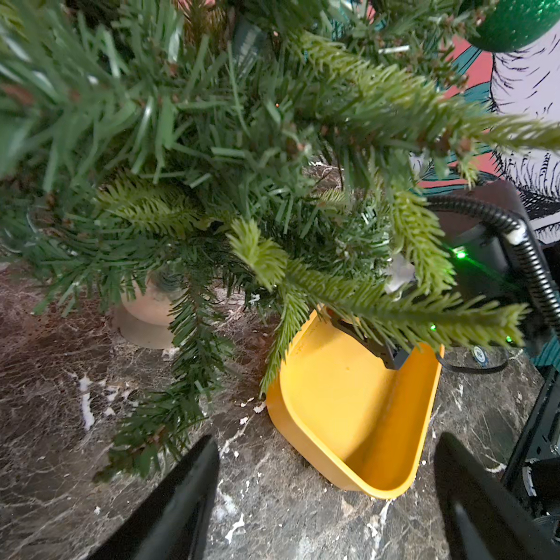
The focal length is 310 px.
how far to the glittery green ball from the fingertips
(Unit: meters)
0.194
